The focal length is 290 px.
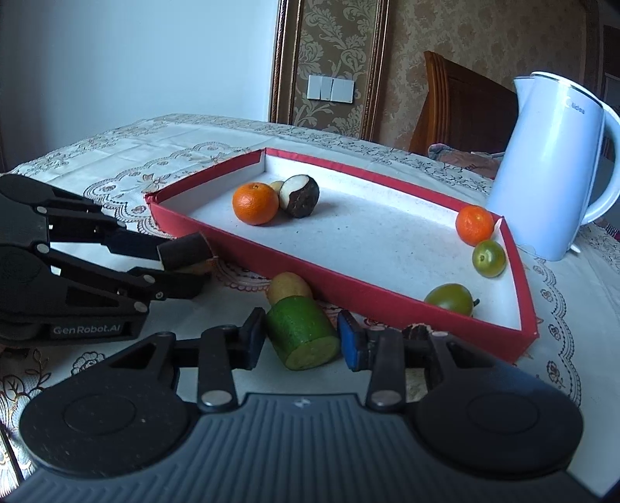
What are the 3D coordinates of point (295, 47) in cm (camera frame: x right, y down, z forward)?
(-1.7, -66.6, 81.1)

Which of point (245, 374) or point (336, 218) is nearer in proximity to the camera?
point (245, 374)

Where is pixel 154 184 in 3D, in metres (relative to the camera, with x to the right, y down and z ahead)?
(-0.187, -0.076, 0.330)

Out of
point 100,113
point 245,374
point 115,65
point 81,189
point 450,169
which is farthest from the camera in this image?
point 100,113

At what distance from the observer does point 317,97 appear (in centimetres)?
93.4

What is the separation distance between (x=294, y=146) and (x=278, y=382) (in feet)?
1.457

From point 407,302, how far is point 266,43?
3.218 feet

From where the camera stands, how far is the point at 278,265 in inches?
7.44

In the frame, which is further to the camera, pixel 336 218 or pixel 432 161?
pixel 432 161

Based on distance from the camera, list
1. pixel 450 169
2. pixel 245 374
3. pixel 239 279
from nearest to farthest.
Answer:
pixel 245 374 < pixel 239 279 < pixel 450 169

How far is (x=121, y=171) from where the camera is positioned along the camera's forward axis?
374mm

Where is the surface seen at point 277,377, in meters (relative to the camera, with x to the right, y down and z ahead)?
(-0.012, 0.071, 0.143)

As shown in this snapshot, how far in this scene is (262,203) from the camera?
253 mm

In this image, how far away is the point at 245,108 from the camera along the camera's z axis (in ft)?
3.095

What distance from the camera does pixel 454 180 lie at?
18.27 inches

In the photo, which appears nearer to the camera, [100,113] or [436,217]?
[436,217]

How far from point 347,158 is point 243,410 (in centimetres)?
46.6

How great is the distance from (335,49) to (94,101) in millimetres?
1010

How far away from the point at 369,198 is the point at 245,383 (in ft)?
0.843

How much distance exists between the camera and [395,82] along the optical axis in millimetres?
1014

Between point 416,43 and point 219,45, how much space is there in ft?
2.624

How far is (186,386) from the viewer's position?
4.96 inches

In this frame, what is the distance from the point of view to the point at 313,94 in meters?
0.925
